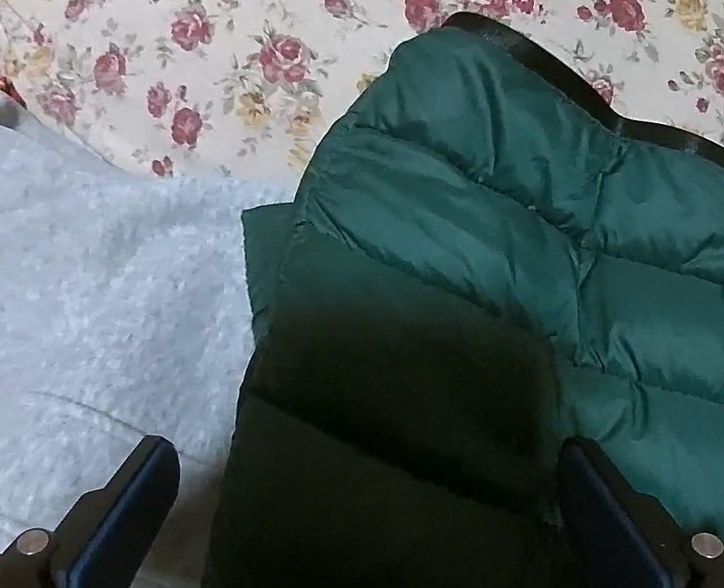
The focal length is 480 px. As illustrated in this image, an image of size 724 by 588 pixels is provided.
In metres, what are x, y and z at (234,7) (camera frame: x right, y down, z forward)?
(-0.073, -0.165, 0.234)

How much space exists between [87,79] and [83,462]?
23.3 centimetres

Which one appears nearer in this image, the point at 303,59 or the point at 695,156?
the point at 695,156

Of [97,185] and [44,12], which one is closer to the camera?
[97,185]

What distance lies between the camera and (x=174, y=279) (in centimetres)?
18.8

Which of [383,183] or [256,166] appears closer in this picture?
[383,183]

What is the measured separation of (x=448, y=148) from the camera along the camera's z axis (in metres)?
0.127

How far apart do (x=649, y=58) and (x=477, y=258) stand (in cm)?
20.1

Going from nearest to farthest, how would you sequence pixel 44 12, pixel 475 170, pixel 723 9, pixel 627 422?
pixel 627 422 → pixel 475 170 → pixel 723 9 → pixel 44 12

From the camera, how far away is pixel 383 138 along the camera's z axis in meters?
0.127

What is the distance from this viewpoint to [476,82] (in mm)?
127

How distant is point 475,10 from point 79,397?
0.251 m

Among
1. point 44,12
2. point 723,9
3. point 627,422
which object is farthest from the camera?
point 44,12

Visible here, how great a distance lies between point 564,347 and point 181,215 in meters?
0.168

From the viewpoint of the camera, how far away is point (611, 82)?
0.214 meters

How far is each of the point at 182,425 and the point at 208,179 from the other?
0.112 meters

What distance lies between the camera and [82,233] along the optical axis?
7.59 inches

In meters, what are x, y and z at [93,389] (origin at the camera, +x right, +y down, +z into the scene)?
(-0.092, 0.032, 0.144)

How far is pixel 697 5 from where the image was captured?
19.2cm

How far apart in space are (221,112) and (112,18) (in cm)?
11.1

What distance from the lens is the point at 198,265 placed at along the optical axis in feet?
0.640

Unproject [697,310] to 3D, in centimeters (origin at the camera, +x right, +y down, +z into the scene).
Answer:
(9.6, 0.3, 11.3)

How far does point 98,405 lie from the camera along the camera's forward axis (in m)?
0.142
